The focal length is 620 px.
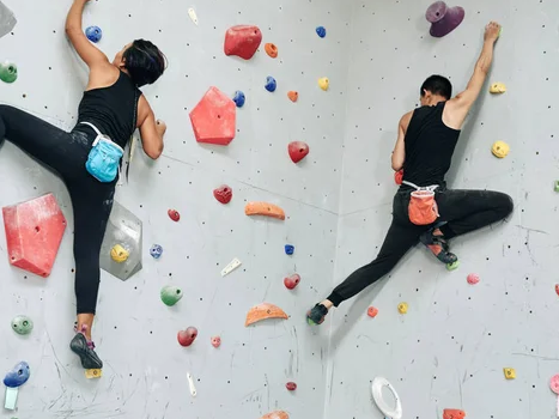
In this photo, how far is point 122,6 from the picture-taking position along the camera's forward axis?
2431 mm

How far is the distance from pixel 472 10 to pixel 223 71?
1.24 meters

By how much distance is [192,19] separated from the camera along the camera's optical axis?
2715mm

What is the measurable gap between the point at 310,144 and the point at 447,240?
0.87 metres

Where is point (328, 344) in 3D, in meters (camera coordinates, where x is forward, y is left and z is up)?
(3.20, -0.25, -0.69)

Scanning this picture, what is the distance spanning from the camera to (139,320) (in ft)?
7.80

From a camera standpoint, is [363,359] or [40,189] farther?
[363,359]

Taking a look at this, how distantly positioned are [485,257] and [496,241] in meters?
0.09

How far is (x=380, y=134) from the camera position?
129 inches

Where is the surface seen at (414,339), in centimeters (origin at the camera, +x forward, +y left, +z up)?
(289, -62, -60)

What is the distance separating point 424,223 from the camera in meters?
2.76

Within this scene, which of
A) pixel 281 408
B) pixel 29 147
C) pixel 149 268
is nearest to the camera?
pixel 29 147

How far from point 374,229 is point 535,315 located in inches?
35.2

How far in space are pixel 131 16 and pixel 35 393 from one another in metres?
1.47

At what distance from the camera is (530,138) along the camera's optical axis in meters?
2.73

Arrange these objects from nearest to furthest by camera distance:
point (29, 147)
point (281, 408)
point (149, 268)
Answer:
1. point (29, 147)
2. point (149, 268)
3. point (281, 408)

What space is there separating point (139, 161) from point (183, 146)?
0.25m

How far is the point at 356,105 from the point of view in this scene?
3.43 metres

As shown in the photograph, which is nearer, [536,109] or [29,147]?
[29,147]

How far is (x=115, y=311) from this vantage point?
2.30 m

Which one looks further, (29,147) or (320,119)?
(320,119)

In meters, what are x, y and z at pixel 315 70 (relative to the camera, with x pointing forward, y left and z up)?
(3.31, -0.19, 0.74)

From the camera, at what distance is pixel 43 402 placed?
2.05 m
